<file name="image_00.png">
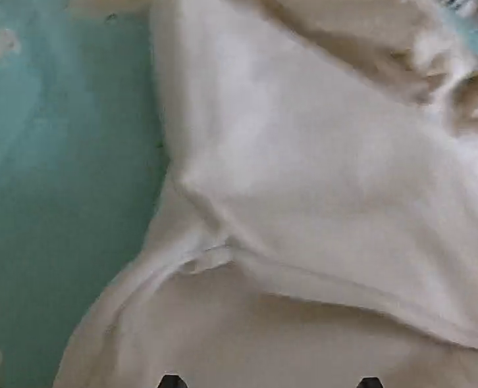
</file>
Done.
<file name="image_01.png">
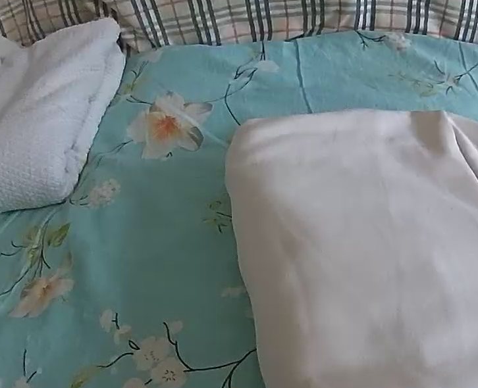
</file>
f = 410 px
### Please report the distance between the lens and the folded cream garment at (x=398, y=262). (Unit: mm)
Approx. 270 millimetres.

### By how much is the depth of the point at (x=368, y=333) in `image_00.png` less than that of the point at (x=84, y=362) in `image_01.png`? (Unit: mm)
86 millimetres.

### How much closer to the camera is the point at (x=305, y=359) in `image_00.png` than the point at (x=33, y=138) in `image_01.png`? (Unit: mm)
283 millimetres.

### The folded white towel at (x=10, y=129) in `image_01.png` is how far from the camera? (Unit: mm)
Approx. 449 millimetres.

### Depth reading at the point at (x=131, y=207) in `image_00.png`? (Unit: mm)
Approx. 193 millimetres.

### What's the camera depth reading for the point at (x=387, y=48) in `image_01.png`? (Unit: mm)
Approx. 534 millimetres.

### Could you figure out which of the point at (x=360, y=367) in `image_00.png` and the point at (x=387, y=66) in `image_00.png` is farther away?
The point at (x=387, y=66) in `image_00.png`.

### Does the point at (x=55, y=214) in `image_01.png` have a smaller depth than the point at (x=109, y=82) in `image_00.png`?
No.

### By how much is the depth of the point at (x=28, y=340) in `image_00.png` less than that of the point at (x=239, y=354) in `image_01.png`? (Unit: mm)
114 millimetres.

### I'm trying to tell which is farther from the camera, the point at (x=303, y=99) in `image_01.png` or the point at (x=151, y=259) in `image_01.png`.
The point at (x=303, y=99) in `image_01.png`.

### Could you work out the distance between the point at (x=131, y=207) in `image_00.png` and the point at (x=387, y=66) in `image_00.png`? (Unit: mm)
Approx. 222 millimetres.

